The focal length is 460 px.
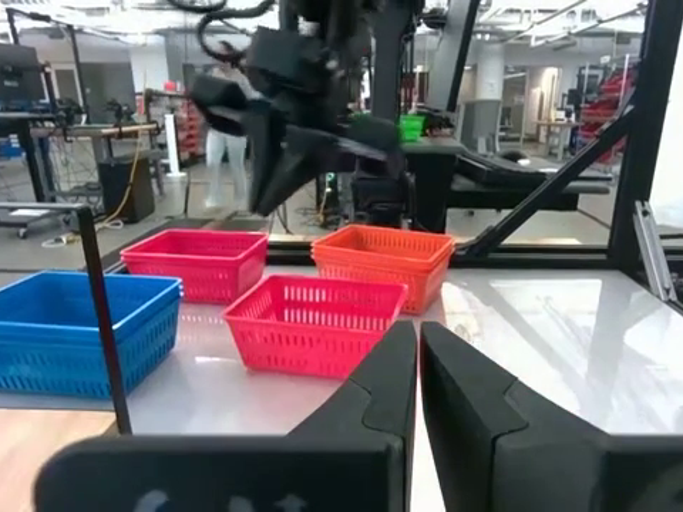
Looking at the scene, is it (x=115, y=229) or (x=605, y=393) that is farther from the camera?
(x=115, y=229)

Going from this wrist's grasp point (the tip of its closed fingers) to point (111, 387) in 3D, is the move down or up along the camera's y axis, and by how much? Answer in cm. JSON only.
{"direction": "down", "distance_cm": 6.3}

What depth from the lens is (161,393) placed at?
405 mm

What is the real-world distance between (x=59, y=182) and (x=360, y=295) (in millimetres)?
4012

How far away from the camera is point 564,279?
0.63 meters

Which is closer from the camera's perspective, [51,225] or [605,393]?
[605,393]

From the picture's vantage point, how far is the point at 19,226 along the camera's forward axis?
3713mm

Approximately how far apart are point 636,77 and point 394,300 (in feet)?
1.49

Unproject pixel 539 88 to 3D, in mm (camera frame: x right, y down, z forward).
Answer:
(1563, -1314, 3510)

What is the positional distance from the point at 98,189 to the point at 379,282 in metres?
3.83

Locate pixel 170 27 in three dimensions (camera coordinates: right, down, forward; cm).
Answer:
(-137.7, -184.6, 382.7)

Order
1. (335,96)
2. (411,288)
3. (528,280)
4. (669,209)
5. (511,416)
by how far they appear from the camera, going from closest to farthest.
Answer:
(511,416) → (335,96) → (411,288) → (528,280) → (669,209)

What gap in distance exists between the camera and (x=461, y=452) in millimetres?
69

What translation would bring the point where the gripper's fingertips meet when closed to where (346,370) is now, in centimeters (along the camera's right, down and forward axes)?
(-1.3, 8.1, 29.7)

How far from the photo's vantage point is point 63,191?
3746 mm

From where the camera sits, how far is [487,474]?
0.195 feet

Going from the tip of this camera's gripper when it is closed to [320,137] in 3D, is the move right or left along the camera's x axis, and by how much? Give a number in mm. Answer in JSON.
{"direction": "left", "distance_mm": 34}

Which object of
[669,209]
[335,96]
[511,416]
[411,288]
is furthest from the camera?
[669,209]

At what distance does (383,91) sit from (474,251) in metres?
0.27

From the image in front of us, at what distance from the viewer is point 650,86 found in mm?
585

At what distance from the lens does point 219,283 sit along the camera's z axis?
556mm

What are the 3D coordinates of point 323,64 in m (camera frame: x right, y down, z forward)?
(-0.012, -0.142, 0.344)

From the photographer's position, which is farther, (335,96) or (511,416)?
(335,96)

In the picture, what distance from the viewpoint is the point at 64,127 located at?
3555mm

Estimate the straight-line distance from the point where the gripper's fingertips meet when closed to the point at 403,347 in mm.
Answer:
22

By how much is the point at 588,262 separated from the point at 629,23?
3.56m

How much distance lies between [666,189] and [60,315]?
4031 millimetres
